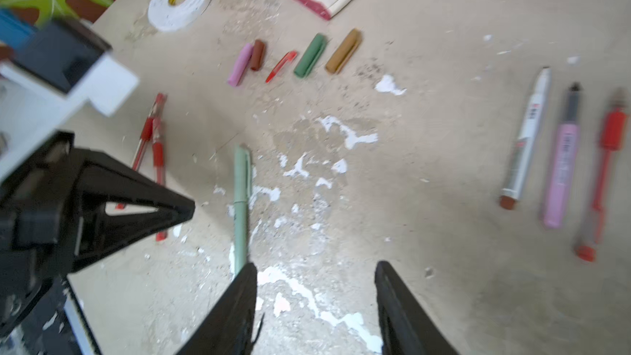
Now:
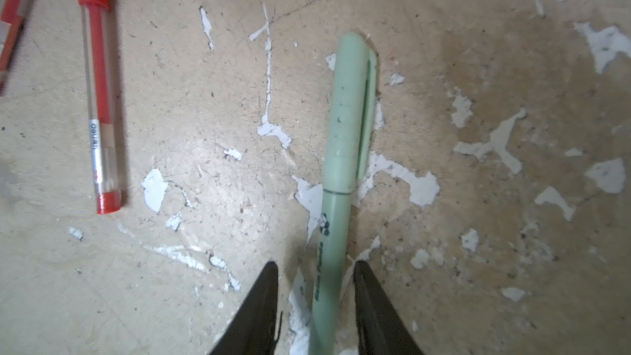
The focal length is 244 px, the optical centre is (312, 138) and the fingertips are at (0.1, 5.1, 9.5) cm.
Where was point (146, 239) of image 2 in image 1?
[174, 250]
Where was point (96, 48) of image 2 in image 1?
[158, 179]
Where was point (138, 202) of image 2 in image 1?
[171, 235]
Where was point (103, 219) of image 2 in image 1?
[158, 247]
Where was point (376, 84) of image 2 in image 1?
[250, 160]
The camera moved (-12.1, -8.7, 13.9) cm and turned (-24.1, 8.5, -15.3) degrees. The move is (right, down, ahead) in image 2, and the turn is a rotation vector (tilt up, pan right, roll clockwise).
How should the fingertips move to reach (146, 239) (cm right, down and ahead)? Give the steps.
Match in image 1: (174, 250)
Lens distortion: small
Corrected for the turn = (174, 250) rotated by (24.1, -8.5, 15.3) degrees = (121, 101)
Shift in y = 101 - 239 = -138 px
Pixels from centre = 101 - 138 = -37 px
Depth = (focal length * move down - pixels from centre * move ahead) / shift = (244 * (-8.7) - (-37) * 13.9) / (-138) = (-2122.8 - (-514.3)) / (-138) = -1608.5 / (-138) = 11.7 cm
Right of the camera: about -8.0 cm
Down from the camera: about 4.5 cm
Offset = (right, down, depth) - fingertips = (-8.0, 4.5, 11.7) - (0.1, 5.1, 9.5) = (-8.1, -0.6, 2.2) cm
Is that point where the fingertips would close? no
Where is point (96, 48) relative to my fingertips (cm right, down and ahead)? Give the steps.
Match in image 1: (158, 179)
Lens distortion: small, but non-square pixels can throw off triangulation
Estimated depth: about 10.3 cm
Right of the camera: about -9.1 cm
Down from the camera: about -3.5 cm
Offset = (right, down, depth) - fingertips = (-9.1, -3.5, 10.3) - (0.1, 5.1, 9.5) = (-9.2, -8.6, 0.8) cm
Is that point where the fingertips would close? no
